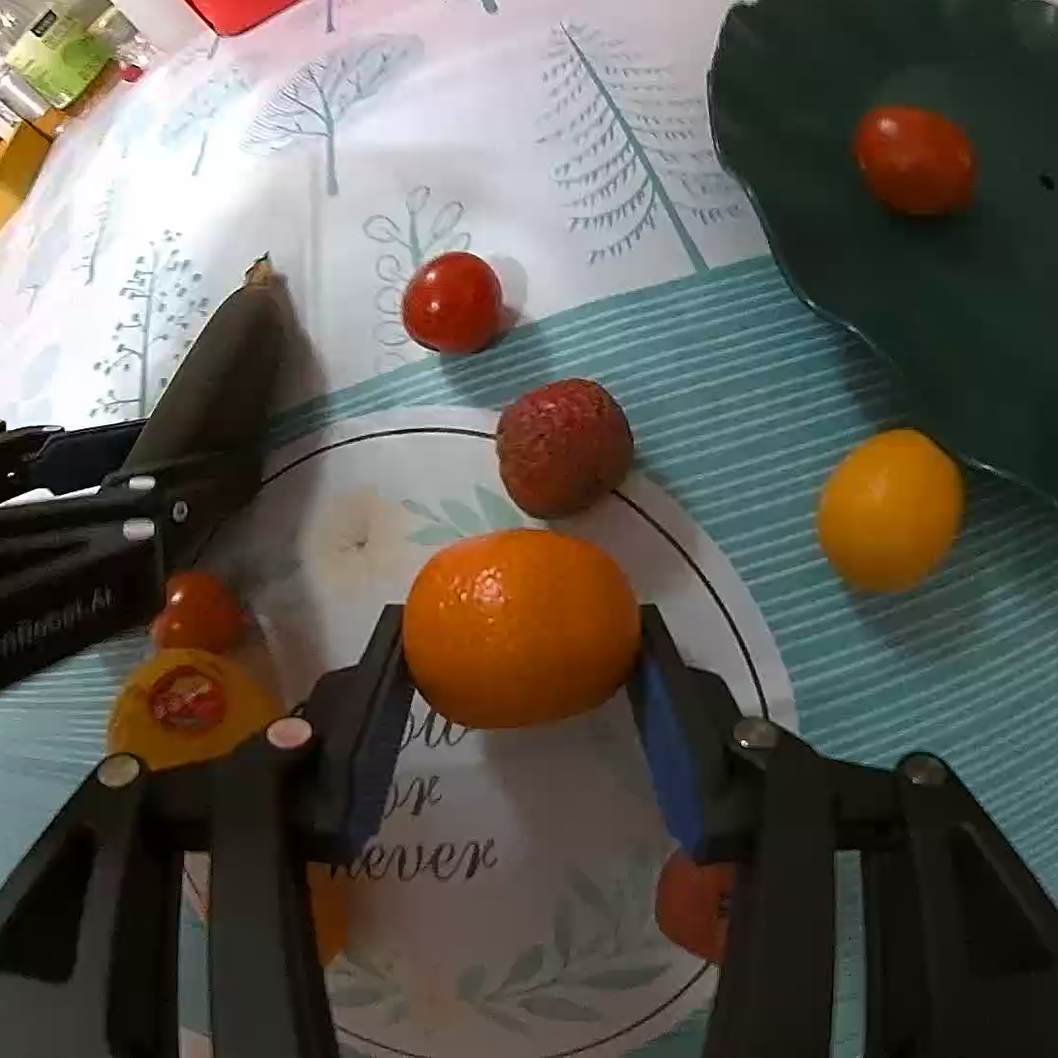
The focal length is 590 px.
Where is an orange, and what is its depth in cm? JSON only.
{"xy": [519, 622], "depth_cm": 9.4}
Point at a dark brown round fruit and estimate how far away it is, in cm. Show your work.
Pixel: (563, 443)
Endpoints: (502, 478), (625, 416)
Span in the image = sqrt((625 - 502)^2 + (478 - 416)^2) = 138 px
True span: about 2.9 cm
Depth = focal length * true span / span in the image = 590 * 2.9 / 138 = 12.4 cm
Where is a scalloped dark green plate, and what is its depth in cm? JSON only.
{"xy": [1014, 316], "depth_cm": 11.6}
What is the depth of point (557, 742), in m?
0.127
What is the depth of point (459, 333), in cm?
14.9
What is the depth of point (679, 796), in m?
0.072
